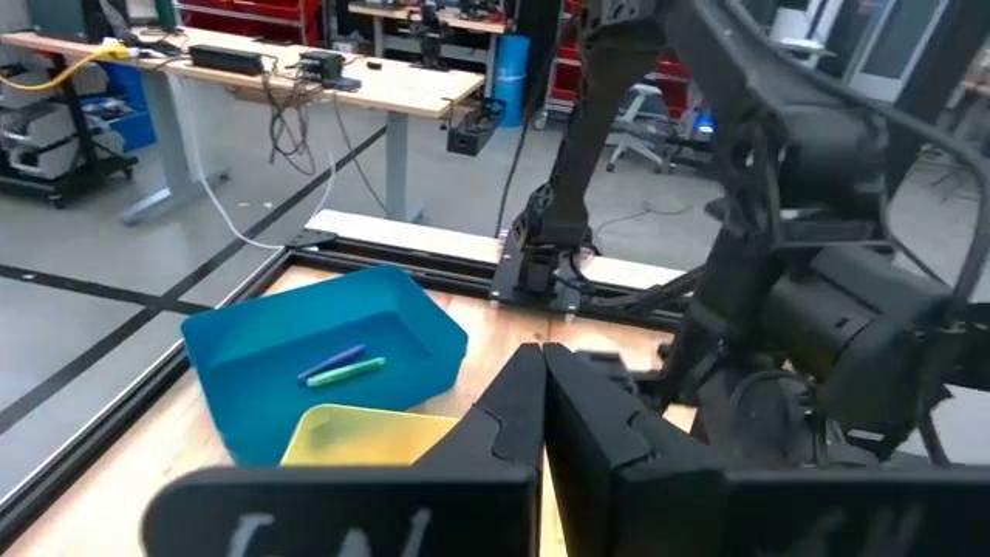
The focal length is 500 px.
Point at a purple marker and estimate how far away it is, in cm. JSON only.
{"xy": [337, 361], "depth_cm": 57.8}
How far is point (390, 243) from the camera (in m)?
0.80
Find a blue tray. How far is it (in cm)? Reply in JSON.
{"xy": [263, 339], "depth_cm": 58.9}
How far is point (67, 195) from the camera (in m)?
2.55
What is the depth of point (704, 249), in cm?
290.9
